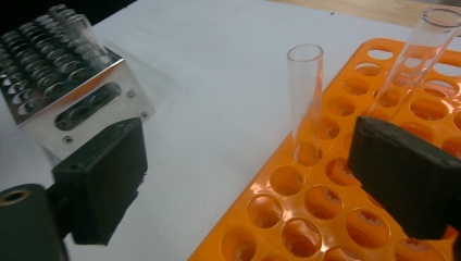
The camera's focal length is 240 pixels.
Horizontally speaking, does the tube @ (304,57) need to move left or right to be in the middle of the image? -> Left
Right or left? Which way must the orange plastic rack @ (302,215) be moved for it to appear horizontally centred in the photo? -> Left
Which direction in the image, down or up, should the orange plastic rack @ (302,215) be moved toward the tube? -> Up
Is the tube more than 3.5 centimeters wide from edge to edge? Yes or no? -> No
